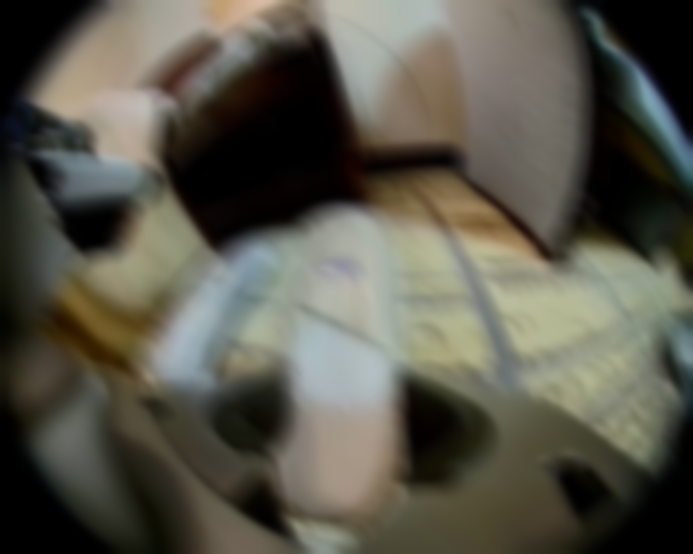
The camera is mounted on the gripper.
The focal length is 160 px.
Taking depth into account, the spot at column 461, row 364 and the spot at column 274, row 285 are 28.6 centimetres apart.
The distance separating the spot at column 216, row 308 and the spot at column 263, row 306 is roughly 7.2 centimetres.
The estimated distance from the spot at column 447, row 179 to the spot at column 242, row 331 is 75.8 centimetres.
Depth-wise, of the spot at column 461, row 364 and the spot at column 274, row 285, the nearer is the spot at column 461, row 364.
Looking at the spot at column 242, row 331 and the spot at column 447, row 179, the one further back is the spot at column 447, row 179.
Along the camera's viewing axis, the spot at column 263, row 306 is 24.1 centimetres out.
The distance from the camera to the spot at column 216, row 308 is 20.0 centimetres.
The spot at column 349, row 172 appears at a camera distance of 25.5 centimetres.
